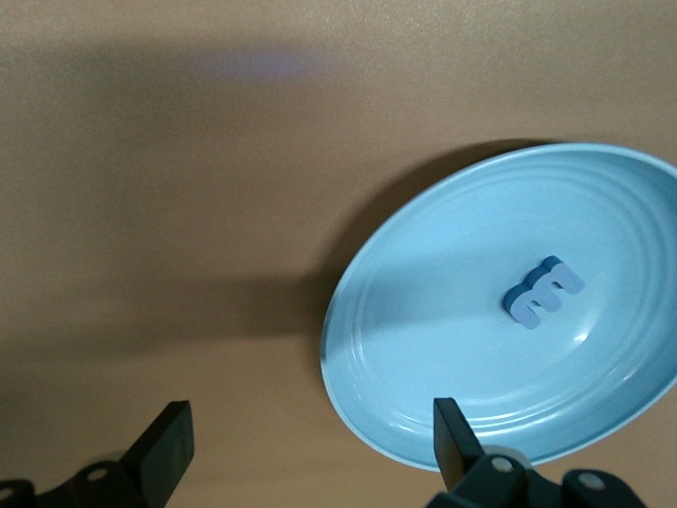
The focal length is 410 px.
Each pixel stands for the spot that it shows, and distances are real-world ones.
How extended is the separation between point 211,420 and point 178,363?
46mm

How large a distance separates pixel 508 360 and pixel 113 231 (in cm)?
21.3

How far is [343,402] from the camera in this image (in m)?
0.209

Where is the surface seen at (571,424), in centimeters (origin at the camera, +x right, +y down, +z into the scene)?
(13.6, 9.9, 23.8)

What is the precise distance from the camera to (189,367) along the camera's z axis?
221 mm

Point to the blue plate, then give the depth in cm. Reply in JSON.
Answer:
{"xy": [444, 349], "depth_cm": 22.2}

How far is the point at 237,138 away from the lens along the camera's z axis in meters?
0.168

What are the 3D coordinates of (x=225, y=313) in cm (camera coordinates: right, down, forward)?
(-5.8, 2.9, 20.7)

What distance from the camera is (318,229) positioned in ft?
0.620

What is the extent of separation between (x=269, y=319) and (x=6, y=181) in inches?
4.99

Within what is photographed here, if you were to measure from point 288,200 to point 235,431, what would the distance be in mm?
151

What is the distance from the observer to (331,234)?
0.191 metres

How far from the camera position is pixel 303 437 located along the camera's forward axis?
253 millimetres

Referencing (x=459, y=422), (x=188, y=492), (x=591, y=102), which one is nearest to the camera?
(x=459, y=422)

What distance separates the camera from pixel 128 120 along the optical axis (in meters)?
0.161

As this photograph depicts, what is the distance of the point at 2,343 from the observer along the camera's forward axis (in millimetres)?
204

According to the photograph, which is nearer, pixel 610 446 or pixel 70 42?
pixel 70 42
